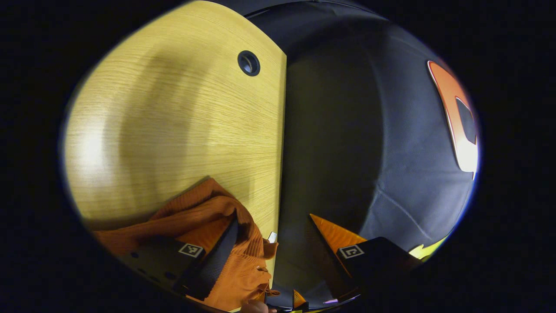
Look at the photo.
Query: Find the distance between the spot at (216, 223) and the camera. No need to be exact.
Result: 0.11 meters from the camera.
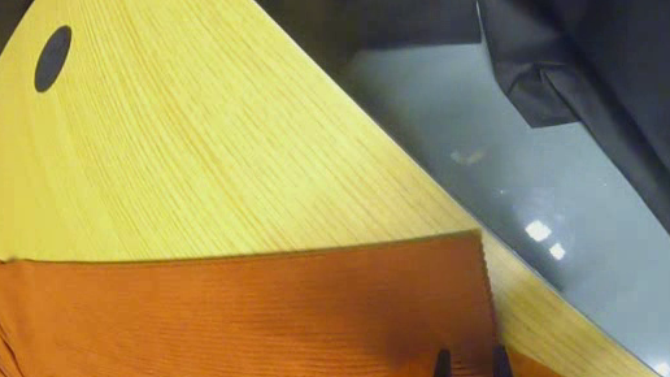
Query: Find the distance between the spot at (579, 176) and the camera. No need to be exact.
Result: 0.76 meters from the camera.
